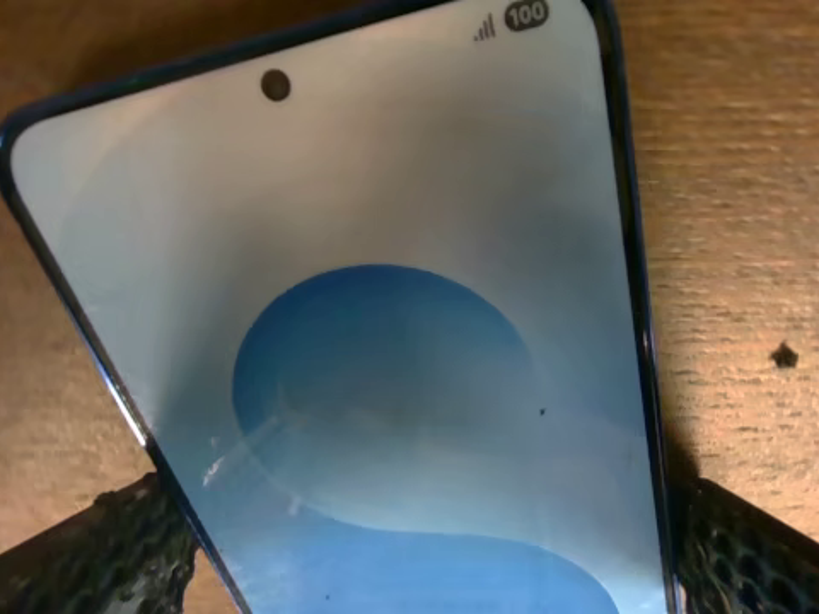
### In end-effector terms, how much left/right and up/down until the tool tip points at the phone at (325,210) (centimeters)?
1.4 cm to the left; 5.3 cm up.

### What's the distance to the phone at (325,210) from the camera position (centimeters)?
~6.9 cm.

